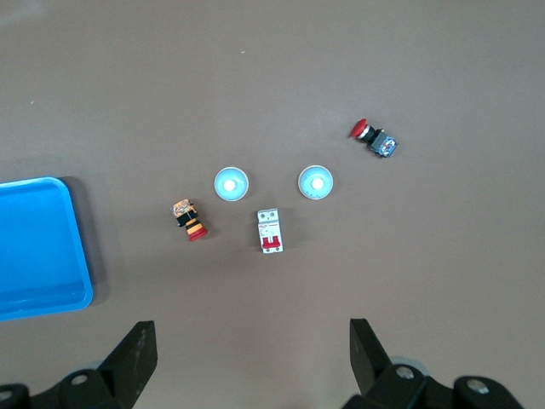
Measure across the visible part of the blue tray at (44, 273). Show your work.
Actual span ≈ 25.9 cm
Edge pixels: (28, 180), (47, 312)
Span in the image = √((47 − 28)² + (312 − 180)²) = 133 px
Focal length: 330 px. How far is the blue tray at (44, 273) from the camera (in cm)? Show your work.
Distance from the camera = focal length × actual span ÷ span in the image = 330 × 25.9 ÷ 133 = 64.3 cm
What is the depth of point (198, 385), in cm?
69.4
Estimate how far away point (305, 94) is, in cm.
60.1
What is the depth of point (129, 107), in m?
0.610
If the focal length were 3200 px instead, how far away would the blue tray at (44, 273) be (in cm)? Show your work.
Distance from the camera = focal length × actual span ÷ span in the image = 3200 × 25.9 ÷ 133 = 623.2 cm
